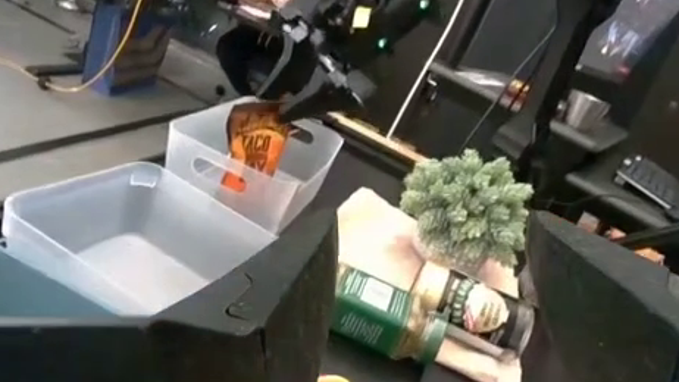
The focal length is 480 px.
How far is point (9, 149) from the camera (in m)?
1.828
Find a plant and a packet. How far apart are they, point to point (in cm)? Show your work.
Plant: pixel (463, 200), depth ≈ 50.9 cm
Packet: pixel (257, 134), depth ≈ 45.1 cm
Offset across the image ≈ 21.6 cm
Depth offset = 50.9 − 45.1 = 5.8 cm
Total distance = √(offset across the image² + depth offset²) = √(21.6² + 5.8²) = 22.4 cm
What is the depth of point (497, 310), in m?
0.436
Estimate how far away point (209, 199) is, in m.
0.395
